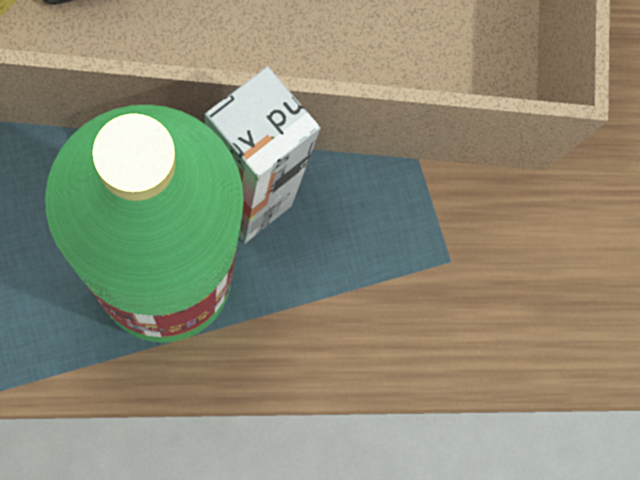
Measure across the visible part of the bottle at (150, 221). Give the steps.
Real span ≈ 8.6 cm
Opposite edges: (79, 276), (232, 159)
Span in pixels = √((232 − 79)² + (276 − 159)²) = 193 px
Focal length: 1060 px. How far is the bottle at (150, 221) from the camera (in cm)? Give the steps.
Depth = focal length × real span ÷ span in pixels = 1060 × 8.6 ÷ 193 = 47.2 cm
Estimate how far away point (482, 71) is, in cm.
75.4
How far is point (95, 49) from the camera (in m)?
0.73
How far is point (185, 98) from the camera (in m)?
0.64
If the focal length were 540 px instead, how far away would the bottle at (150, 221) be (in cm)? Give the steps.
Depth = focal length × real span ÷ span in pixels = 540 × 8.6 ÷ 193 = 24.1 cm
